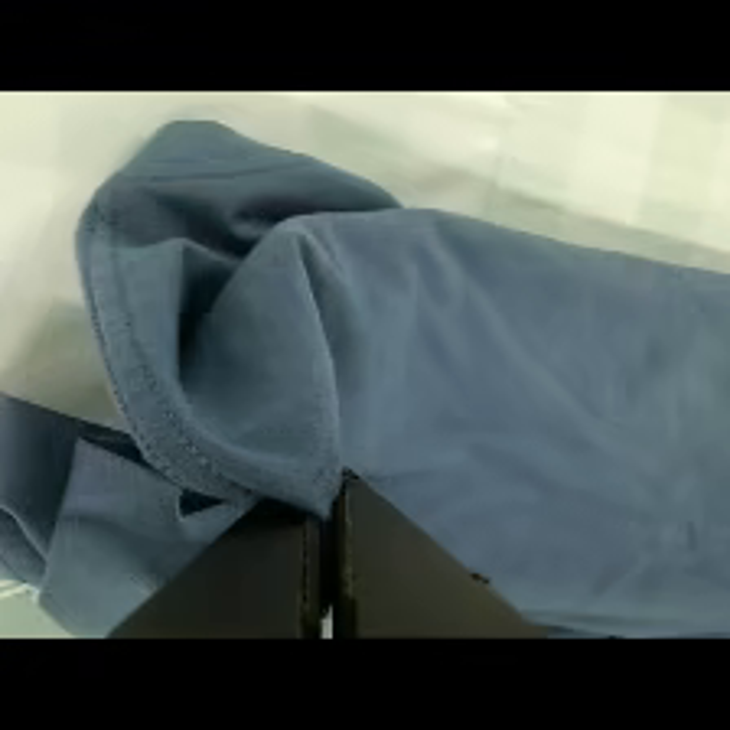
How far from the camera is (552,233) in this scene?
32.5cm

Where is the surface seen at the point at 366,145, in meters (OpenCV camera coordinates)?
(0.010, -0.084, 0.283)

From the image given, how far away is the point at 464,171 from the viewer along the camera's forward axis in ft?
0.99

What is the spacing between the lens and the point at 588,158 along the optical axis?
325 mm

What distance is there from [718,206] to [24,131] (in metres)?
0.30

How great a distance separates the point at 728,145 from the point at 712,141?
0.01 meters

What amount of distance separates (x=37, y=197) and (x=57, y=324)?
40 mm

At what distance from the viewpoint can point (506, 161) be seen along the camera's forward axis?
309 millimetres

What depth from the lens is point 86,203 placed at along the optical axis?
0.25m

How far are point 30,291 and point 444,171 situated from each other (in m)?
0.16

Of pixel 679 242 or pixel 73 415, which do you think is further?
pixel 679 242

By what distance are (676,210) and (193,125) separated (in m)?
0.22

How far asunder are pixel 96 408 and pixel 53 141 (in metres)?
0.09

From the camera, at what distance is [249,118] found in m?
0.26

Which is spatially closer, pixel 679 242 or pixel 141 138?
pixel 141 138

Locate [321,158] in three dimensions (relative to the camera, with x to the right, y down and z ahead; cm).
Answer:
(-0.7, -7.8, 27.7)

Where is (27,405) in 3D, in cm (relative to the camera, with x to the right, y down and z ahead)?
(-9.9, 0.9, 24.7)

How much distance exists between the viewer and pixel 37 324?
0.815 feet

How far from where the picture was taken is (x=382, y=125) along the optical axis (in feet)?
0.93

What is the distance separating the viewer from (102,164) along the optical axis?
248mm
